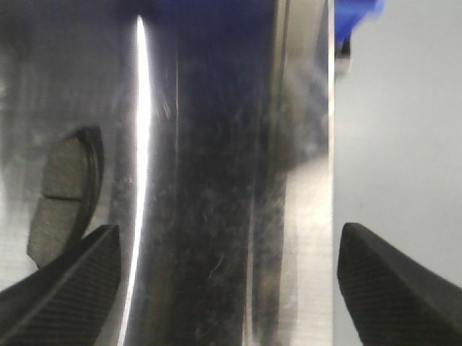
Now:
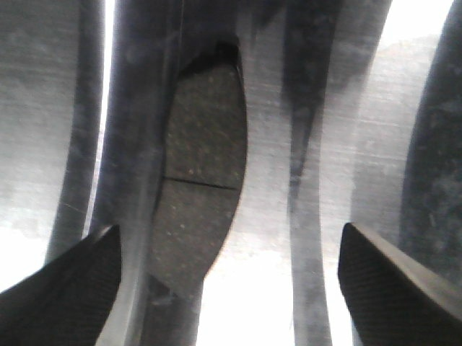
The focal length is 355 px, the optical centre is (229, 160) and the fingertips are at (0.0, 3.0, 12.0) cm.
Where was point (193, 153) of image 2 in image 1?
[56, 181]
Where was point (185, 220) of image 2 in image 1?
[49, 220]
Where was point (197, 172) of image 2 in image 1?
[58, 191]
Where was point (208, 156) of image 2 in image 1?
[64, 182]
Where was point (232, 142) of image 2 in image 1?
[76, 173]
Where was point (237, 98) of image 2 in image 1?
[80, 152]
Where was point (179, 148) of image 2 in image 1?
[49, 179]
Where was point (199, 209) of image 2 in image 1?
[58, 212]
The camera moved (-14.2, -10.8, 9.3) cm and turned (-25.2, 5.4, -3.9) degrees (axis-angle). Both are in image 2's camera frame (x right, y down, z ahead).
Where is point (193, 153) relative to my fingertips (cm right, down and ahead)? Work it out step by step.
Same point in image 1: (56, 181)
Lens distortion: small
Without the rotation = (56, 181) rotated by (25.2, -5.4, 3.9) degrees = (-1, -1)
Parallax in x = -1 - 193 = -194 px
Pixels from centre = -1 - 229 = -230 px
Depth = (focal length * move right - pixels from centre * move ahead) / parallax = (355 * (-14.2) - (-230) * 9.3) / (-194) = (-5041 - (-2139)) / (-194) = -2902 / (-194) = 15.0 cm
Right of the camera = (x - centre x) * depth / focal length = (193 - 229) * 15.0 / 355 = -1.5 cm
Down from the camera = (y - centre y) * depth / focal length = (153 - 160) * 15.0 / 355 = -0.3 cm
Offset = (right, down, depth) - fingertips = (-1.5, -0.3, 15.0) - (0.0, 3.0, 12.0) = (-1.5, -3.3, 3.0) cm
Between the fingers? no
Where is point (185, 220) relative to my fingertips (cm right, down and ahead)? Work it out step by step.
Same point in image 1: (49, 220)
Lens distortion: small
Without the rotation = (49, 220) rotated by (25.2, -5.4, 3.9) degrees = (-1, 45)
Parallax in x = -1 - 185 = -186 px
Pixels from centre = -1 - 229 = -230 px
Depth = (focal length * move right - pixels from centre * move ahead) / parallax = (355 * (-14.2) - (-230) * 9.3) / (-186) = (-5041 - (-2139)) / (-186) = -2902 / (-186) = 15.6 cm
Right of the camera = (x - centre x) * depth / focal length = (185 - 229) * 15.6 / 355 = -1.9 cm
Down from the camera = (y - centre y) * depth / focal length = (220 - 160) * 15.6 / 355 = 2.6 cm
Offset = (right, down, depth) - fingertips = (-1.9, 2.6, 15.6) - (0.0, 3.0, 12.0) = (-1.9, -0.4, 3.6) cm
Between the fingers? no
